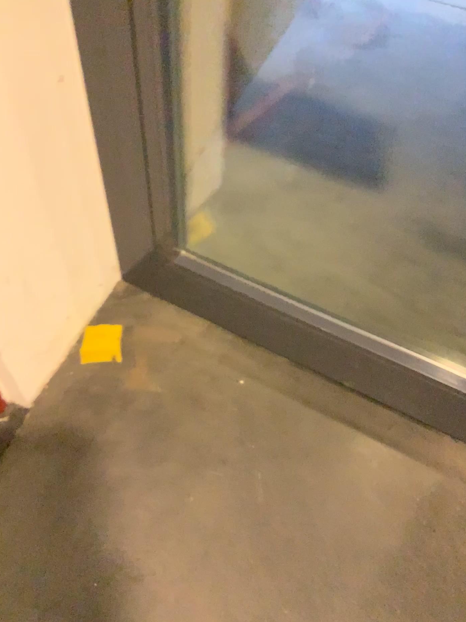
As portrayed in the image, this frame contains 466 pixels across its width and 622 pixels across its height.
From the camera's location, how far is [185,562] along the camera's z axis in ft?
3.88

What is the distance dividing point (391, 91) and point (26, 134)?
6.05ft

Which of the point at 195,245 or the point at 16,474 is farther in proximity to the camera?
the point at 195,245

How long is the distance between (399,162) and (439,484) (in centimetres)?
126

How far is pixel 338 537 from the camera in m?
1.23

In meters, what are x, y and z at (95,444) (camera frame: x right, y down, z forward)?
(-0.34, 0.33, 1.34)

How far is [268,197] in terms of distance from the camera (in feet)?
6.32

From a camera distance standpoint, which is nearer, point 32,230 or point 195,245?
point 32,230

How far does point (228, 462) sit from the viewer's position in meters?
1.32

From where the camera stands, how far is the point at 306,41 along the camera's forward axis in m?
2.55

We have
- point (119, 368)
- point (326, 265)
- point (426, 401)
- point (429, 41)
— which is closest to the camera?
point (426, 401)

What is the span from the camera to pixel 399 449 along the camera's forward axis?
53.7 inches

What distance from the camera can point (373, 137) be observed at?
217cm

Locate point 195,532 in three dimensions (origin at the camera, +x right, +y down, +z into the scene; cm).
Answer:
(-8, 49, 122)

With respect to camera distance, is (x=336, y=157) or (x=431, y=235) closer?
(x=431, y=235)

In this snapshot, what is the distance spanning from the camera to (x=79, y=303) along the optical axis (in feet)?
4.80

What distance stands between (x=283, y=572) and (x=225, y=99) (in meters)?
1.44

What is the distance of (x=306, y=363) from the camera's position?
1.47 meters

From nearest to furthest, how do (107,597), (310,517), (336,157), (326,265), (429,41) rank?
(107,597)
(310,517)
(326,265)
(336,157)
(429,41)

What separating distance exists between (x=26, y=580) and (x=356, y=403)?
87cm

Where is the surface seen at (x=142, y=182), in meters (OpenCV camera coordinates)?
(-0.22, -0.31, 1.28)

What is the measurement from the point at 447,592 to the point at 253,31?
2136 mm

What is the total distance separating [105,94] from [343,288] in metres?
0.91
